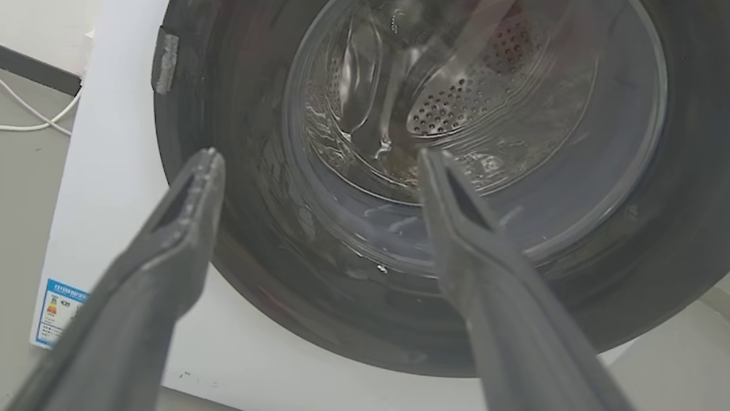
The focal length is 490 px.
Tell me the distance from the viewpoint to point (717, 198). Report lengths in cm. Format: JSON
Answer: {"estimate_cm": 40.5}
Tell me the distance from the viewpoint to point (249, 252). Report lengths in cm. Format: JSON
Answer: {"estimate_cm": 45.5}
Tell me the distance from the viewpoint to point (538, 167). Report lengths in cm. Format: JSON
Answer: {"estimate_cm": 48.2}
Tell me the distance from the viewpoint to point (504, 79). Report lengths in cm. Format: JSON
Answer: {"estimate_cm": 44.2}
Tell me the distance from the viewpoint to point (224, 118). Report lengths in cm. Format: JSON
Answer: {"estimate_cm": 37.9}
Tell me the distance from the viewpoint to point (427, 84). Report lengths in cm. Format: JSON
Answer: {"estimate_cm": 45.2}
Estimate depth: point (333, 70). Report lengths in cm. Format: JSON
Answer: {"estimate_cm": 43.1}
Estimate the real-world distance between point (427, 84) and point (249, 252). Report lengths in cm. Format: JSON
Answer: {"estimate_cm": 22.5}
